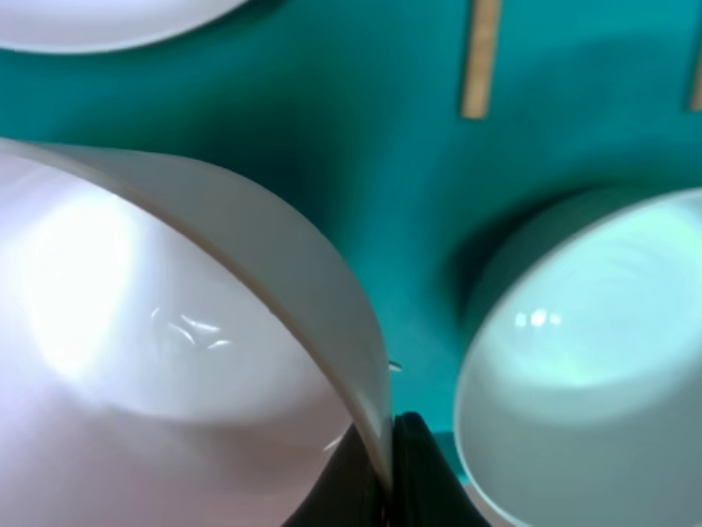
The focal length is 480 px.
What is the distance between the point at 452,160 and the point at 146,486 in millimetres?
132

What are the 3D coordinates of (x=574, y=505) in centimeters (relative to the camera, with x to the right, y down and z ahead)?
(7.6, 8.3, 15.5)

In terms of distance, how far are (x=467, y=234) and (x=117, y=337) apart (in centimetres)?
11.2

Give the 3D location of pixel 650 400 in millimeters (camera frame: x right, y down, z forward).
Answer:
(116, 53, 173)

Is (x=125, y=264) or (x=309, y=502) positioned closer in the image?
(x=309, y=502)

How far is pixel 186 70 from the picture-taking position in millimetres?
143

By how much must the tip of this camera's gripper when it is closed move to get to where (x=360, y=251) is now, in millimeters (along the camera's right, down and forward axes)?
(-3, -38, 68)

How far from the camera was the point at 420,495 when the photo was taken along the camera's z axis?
61 millimetres

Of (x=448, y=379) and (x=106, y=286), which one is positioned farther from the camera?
(x=448, y=379)

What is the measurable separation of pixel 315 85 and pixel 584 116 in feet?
0.275

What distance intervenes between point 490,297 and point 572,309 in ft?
0.120

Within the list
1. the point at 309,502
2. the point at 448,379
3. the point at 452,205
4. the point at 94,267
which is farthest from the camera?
the point at 448,379

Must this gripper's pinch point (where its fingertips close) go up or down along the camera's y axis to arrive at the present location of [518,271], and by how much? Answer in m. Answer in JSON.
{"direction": "up", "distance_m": 0.032}

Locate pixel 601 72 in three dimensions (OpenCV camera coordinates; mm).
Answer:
(76, -58, 138)

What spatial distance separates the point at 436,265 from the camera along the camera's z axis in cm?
16.4

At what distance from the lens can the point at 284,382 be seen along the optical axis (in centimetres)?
14.5

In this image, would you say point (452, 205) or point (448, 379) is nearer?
point (452, 205)

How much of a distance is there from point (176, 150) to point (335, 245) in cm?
5.8

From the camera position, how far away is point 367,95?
0.143 metres

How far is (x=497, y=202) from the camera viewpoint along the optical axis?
6.07 inches

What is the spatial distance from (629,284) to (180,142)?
0.158m

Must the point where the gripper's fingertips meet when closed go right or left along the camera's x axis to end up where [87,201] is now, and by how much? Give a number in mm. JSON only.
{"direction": "left", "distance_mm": 70}

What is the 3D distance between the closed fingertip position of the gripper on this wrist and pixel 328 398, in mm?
47

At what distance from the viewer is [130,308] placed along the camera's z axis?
0.141m

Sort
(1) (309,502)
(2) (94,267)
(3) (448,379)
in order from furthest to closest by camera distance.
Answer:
(3) (448,379)
(2) (94,267)
(1) (309,502)

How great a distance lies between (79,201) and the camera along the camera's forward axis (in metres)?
0.119

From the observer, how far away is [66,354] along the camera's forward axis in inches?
5.43
